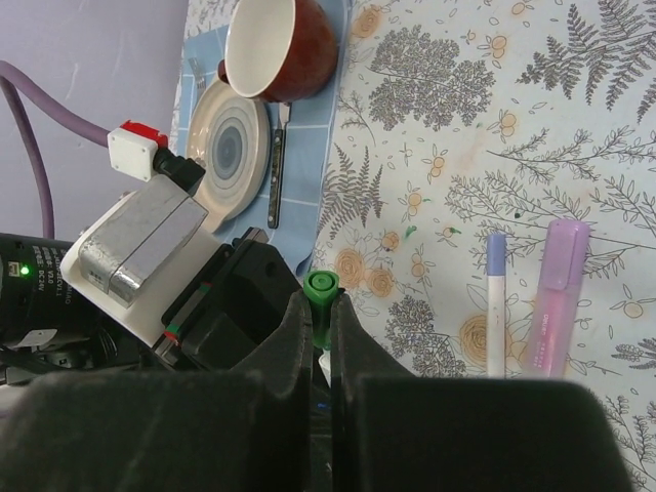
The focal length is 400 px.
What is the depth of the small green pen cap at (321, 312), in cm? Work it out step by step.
Physical size ≈ 2.6 cm
Edges: (321, 271), (321, 347)
Size in pixels = 347 − 271 = 76 px
Distance from the camera = focal length × physical size ÷ size in pixels = 400 × 2.6 ÷ 76 = 13.7 cm
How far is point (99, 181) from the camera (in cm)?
67.8
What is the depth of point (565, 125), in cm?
26.5
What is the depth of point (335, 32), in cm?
41.0
